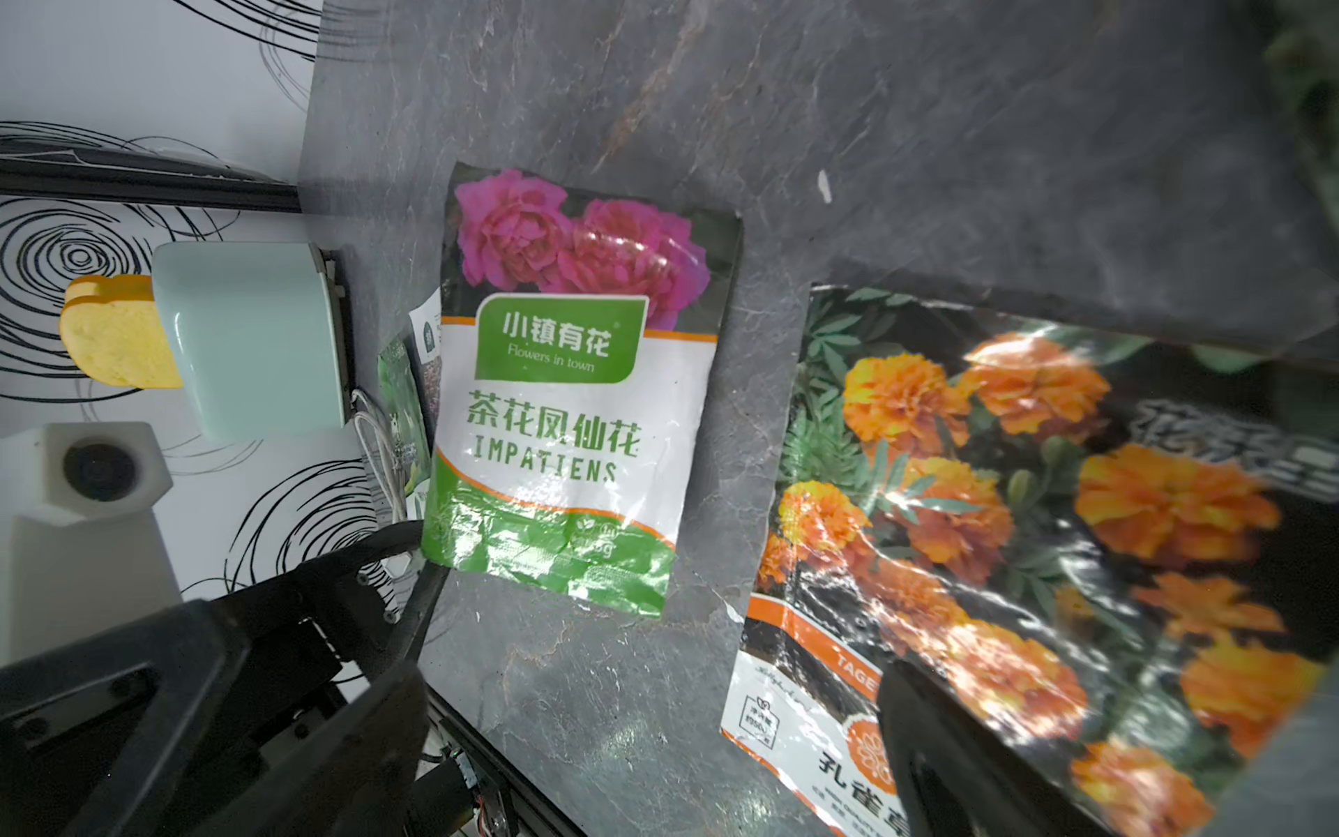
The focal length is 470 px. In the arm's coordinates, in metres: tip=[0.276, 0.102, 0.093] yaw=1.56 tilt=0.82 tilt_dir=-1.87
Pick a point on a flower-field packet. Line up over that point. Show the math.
Flower-field packet: at (583, 283)
Going straight down, the gripper lands at: (840, 542)
Gap right in the image ≈ -0.083 m
Gap up in the image ≈ 0.074 m
Image right, in the arm's axes = (cos(yaw), sin(yaw)) = (cos(1.56), sin(1.56)) = (0.011, 1.000)
Image up, in the arm's axes = (-sin(yaw), cos(yaw)) = (-1.000, 0.011)
Move = gap right × image right + gap up × image up = -0.083 × (0.011, 1.000) + 0.074 × (-1.000, 0.011) = (-0.075, -0.082) m
Target = tip + move = (0.276, 0.102) + (-0.075, -0.082) = (0.201, 0.020) m
Length of the move = √((-0.075)² + (-0.082)²) = 0.111 m
Lined up already (within 0.02 m)? 0.111 ≥ 0.02, so no
